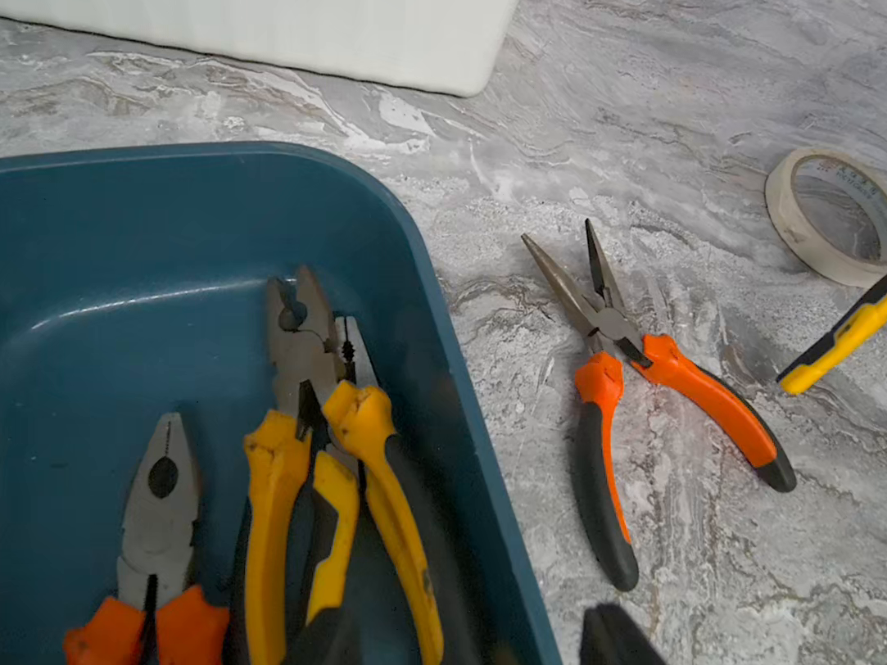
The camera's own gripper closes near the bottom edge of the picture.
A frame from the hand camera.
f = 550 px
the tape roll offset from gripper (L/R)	right by 229 mm
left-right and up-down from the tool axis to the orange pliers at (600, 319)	right by 62 mm, down by 26 mm
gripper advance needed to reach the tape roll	312 mm
